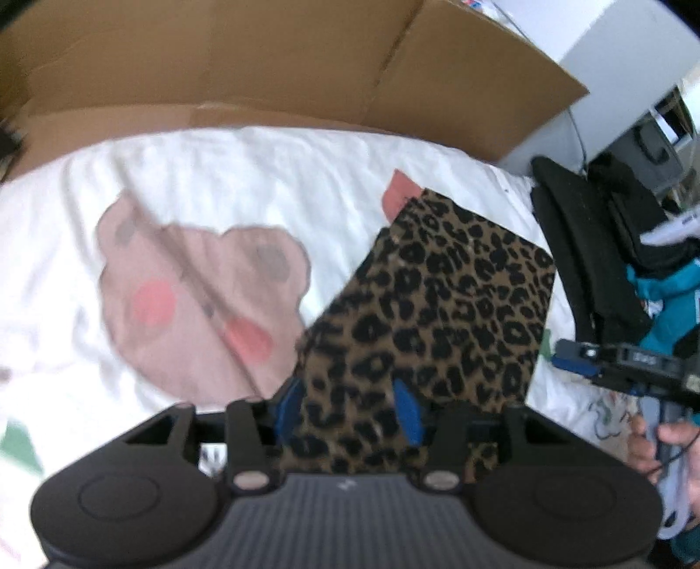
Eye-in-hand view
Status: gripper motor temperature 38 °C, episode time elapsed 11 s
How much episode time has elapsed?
11 s
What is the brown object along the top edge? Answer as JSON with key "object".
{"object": "cardboard box"}
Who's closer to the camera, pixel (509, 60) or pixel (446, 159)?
I'd say pixel (509, 60).
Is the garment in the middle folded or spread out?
It is folded.
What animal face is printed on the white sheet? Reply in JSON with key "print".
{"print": "pinkish-brown bear face with pink cheeks"}
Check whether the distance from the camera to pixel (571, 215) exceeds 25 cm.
yes
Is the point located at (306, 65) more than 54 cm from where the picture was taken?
no
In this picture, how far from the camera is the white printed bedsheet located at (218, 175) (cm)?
Looks like 24.9 cm.
